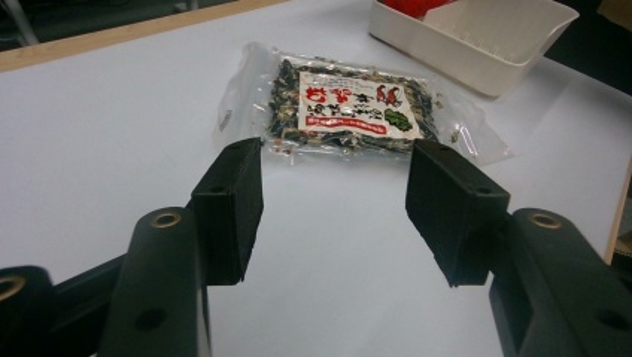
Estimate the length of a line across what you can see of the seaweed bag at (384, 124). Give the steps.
True size: about 30.5 cm
Edges: (225, 92), (507, 149)
Size in the image = sqrt((507 - 225)^2 + (149 - 92)^2) = 288 px
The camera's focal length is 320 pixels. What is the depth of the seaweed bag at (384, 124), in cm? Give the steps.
Distance from the camera = focal length * true size / size in the image = 320 * 30.5 / 288 = 33.9 cm
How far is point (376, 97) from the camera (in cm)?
34.6
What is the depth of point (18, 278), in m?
0.061
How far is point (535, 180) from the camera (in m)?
0.322
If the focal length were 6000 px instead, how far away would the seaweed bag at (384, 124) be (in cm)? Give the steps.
Distance from the camera = focal length * true size / size in the image = 6000 * 30.5 / 288 = 635.4 cm
